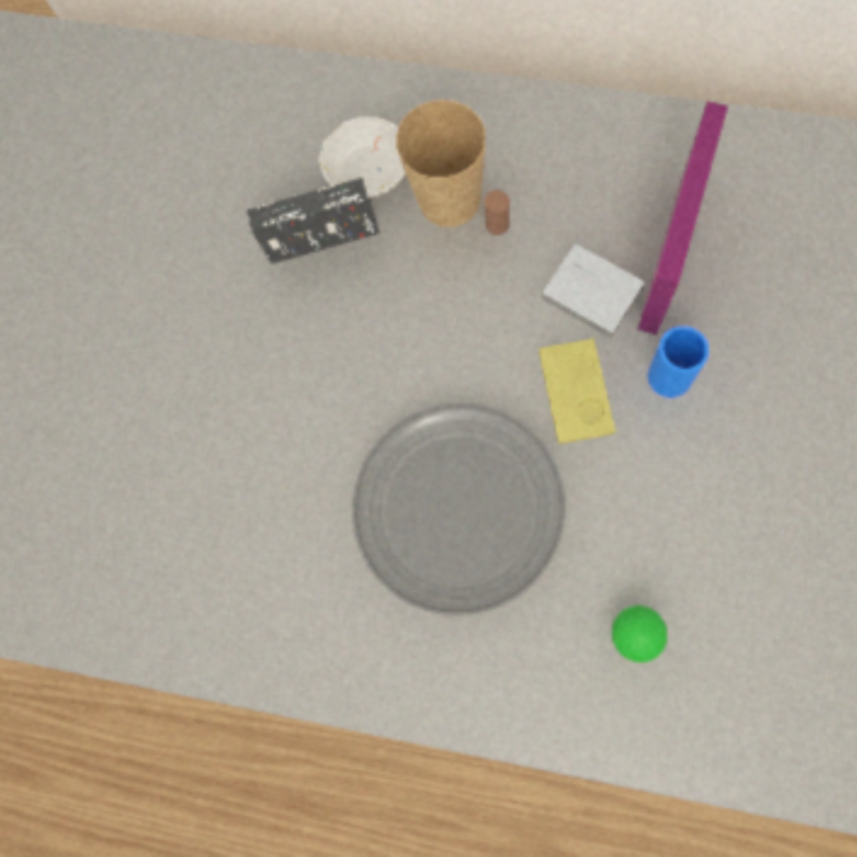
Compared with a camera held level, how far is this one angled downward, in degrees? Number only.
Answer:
74
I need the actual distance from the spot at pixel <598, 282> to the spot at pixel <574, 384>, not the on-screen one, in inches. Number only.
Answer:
5
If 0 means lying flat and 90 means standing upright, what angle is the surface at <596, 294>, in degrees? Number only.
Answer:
1
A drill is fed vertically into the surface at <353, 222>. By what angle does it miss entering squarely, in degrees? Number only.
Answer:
90
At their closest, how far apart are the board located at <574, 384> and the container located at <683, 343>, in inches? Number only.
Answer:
2
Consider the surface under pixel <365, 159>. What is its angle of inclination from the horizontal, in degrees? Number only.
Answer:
2
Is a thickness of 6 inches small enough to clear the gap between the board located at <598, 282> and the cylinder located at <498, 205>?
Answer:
No
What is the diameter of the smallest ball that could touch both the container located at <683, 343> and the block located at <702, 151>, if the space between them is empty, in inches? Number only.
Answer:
1
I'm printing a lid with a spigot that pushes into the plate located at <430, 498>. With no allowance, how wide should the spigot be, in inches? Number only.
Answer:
8
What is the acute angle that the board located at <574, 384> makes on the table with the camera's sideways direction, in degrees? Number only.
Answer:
81
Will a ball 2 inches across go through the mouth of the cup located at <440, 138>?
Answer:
Yes
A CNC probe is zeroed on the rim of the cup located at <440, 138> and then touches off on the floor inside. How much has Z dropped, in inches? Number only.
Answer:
5
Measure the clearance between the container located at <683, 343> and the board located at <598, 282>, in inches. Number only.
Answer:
2
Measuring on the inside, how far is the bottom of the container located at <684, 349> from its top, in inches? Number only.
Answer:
3
